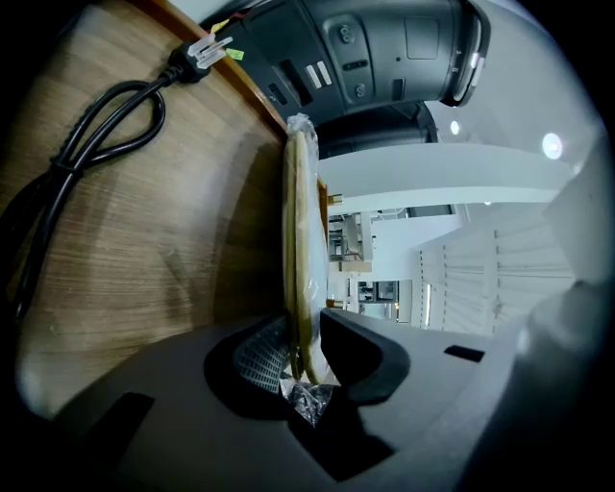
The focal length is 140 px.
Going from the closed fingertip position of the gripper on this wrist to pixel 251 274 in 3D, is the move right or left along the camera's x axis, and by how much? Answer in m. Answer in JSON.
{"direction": "left", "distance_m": 0.058}

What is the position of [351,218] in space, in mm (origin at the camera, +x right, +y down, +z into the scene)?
(295, -149, 910)

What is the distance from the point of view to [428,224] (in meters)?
3.479

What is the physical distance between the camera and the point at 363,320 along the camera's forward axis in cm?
7.8

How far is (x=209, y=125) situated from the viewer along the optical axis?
0.081m

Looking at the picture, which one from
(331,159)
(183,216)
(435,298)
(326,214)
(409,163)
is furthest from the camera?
(435,298)

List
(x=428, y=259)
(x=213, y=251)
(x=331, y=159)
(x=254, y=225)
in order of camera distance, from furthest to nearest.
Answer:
1. (x=428, y=259)
2. (x=331, y=159)
3. (x=254, y=225)
4. (x=213, y=251)

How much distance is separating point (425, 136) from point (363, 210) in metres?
0.638

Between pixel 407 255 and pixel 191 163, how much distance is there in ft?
15.255

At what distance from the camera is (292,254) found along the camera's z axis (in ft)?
0.343

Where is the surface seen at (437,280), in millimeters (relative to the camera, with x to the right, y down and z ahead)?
(3215, 946, 2745)

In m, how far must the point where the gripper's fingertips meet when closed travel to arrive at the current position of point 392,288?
5.194

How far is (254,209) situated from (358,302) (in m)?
5.282

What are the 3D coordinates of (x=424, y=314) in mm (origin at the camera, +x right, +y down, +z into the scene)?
(3226, 2002, 3042)

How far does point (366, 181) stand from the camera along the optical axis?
0.564m

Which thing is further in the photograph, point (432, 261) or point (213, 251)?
point (432, 261)

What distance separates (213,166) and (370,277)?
4.524 m

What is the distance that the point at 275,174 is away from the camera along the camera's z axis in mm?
162

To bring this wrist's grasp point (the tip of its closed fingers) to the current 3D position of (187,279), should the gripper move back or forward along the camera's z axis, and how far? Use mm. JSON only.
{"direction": "back", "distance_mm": 35}

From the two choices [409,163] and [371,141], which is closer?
[409,163]

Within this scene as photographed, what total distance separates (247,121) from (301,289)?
165mm

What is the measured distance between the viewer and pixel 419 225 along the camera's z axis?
141.52 inches

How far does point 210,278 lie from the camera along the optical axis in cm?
9.0

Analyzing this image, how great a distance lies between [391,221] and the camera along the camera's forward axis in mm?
4003

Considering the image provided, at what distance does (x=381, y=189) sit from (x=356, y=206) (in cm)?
15.0

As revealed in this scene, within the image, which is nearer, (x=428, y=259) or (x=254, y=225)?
(x=254, y=225)

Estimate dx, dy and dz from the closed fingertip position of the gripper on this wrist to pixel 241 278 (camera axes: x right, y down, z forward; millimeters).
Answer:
(-62, -22, 5)
